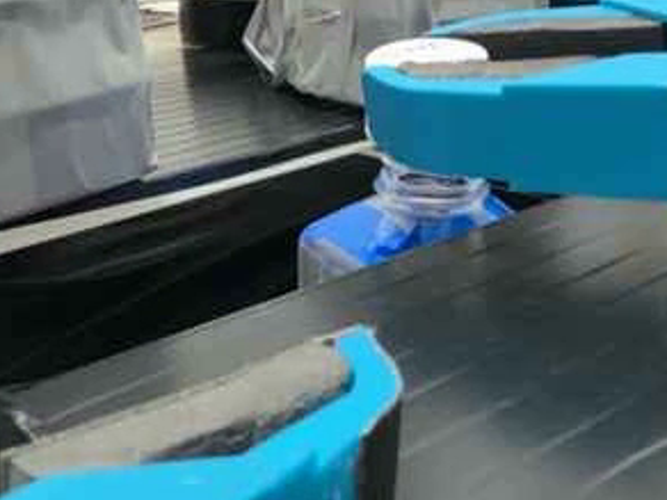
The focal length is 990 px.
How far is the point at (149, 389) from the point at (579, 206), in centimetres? 16.3cm
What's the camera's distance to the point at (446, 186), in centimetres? 32.9cm
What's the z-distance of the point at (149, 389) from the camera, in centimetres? 21.8cm
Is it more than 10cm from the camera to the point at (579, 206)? yes
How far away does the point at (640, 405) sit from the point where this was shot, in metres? 0.209m
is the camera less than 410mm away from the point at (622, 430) yes
